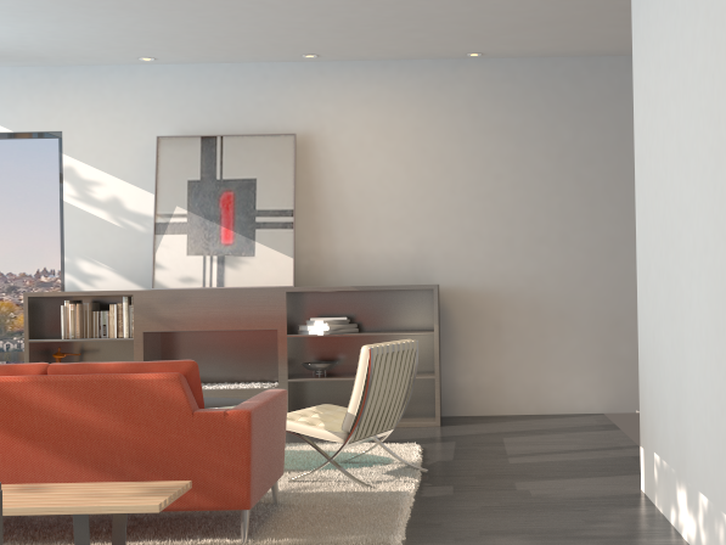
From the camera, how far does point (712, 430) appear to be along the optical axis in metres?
4.15

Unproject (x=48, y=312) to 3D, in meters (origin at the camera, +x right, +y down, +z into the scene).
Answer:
(-2.68, 0.34, 9.52)

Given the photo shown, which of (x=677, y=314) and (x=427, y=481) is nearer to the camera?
(x=677, y=314)

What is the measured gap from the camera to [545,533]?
16.2ft

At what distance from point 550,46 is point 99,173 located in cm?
409

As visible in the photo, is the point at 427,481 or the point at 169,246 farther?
the point at 169,246

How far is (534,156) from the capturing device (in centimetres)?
941

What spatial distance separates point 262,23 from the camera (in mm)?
8218

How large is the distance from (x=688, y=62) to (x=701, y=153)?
0.45 m

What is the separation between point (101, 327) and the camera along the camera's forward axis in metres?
9.18

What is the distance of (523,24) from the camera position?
8.23m

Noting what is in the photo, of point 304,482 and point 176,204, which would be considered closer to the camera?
point 304,482

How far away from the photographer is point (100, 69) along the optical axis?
32.0 ft

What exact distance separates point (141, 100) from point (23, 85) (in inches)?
41.2

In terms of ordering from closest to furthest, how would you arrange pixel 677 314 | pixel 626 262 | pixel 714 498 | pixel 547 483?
1. pixel 714 498
2. pixel 677 314
3. pixel 547 483
4. pixel 626 262

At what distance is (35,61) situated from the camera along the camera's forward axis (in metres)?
9.59

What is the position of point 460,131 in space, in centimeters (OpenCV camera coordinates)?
(86, -124, 947)

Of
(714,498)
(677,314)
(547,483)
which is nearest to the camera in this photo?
(714,498)

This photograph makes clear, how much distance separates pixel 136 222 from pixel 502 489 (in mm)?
4907

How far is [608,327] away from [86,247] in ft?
15.2

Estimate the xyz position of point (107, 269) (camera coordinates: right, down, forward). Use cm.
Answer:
(-223, -3, 974)

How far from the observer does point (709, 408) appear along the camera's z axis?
4.19 meters

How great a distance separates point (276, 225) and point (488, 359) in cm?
217
